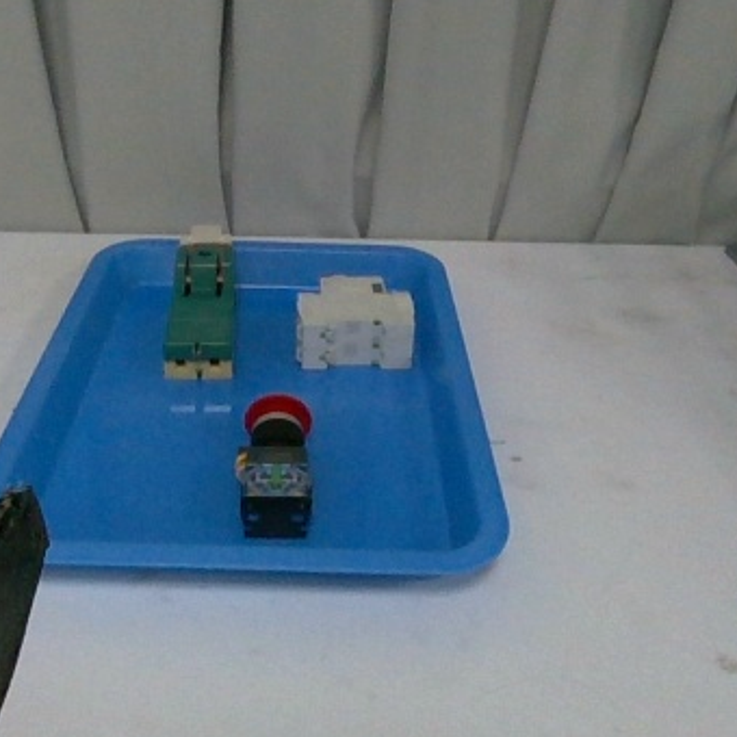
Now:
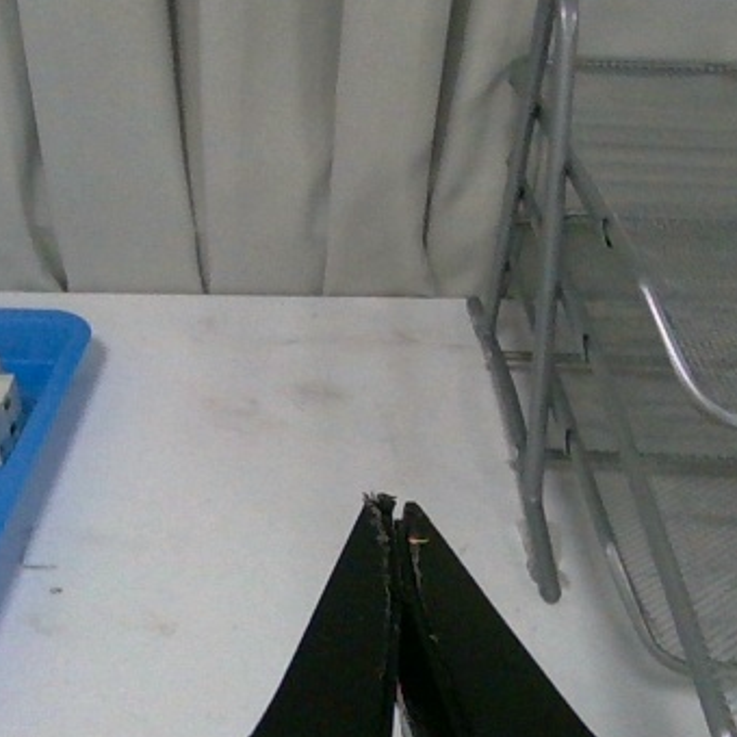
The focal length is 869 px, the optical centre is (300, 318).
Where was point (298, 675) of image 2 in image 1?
on the gripper
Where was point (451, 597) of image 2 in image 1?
on the gripper
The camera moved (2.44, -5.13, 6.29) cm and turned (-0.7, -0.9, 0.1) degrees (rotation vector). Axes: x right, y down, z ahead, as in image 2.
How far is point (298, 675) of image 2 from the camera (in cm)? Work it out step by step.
Same point in image 1: it moves with the camera, so can't triangulate
Depth ≈ 7.0 cm
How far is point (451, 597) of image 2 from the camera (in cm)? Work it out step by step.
Same point in image 1: it moves with the camera, so can't triangulate
Depth ≈ 8.1 cm
